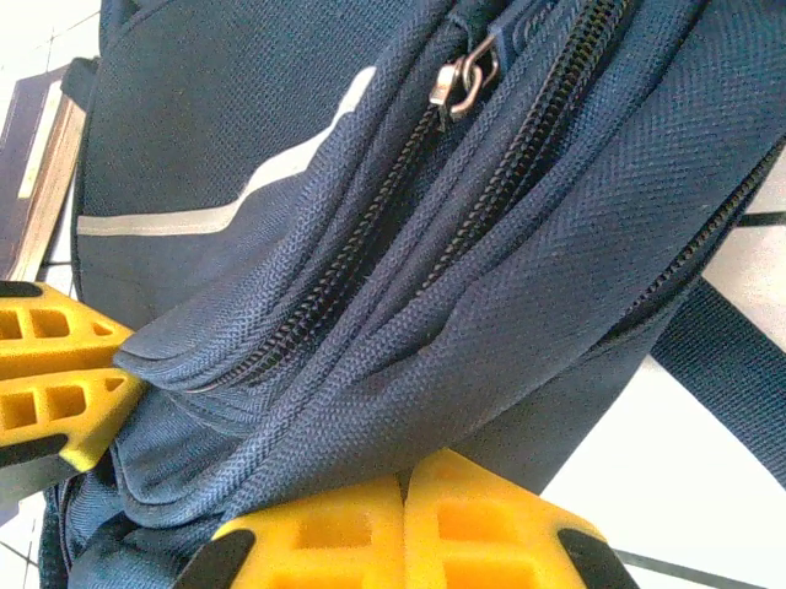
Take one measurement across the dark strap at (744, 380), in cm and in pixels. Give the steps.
Real size ≈ 2.4 cm
Opposite edges: (713, 413), (778, 347)
Size in pixels = √((778 - 713)² + (413 - 347)²) = 93 px
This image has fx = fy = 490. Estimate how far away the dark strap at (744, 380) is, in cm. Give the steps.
Distance = focal length × real size / size in pixels = 490 × 2.4 / 93 = 12.6 cm
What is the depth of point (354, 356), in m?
0.073
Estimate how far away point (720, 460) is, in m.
0.132
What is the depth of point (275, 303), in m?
0.087
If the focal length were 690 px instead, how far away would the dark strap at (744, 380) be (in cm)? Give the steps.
Distance = focal length × real size / size in pixels = 690 × 2.4 / 93 = 17.8 cm
